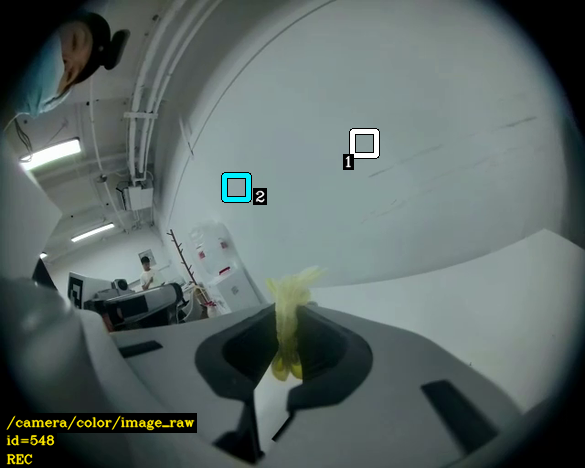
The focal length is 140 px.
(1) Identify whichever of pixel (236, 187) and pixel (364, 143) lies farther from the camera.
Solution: pixel (236, 187)
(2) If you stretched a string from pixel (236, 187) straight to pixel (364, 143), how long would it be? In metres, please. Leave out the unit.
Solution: 0.829
